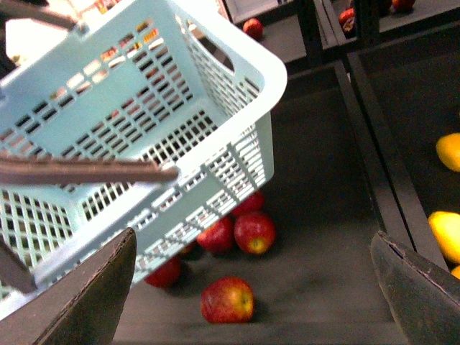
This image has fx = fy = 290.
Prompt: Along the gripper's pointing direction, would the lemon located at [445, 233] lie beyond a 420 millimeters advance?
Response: No

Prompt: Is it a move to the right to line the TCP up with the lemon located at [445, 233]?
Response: Yes

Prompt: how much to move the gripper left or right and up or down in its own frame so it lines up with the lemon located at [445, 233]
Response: Right by 303 millimeters / down by 209 millimeters

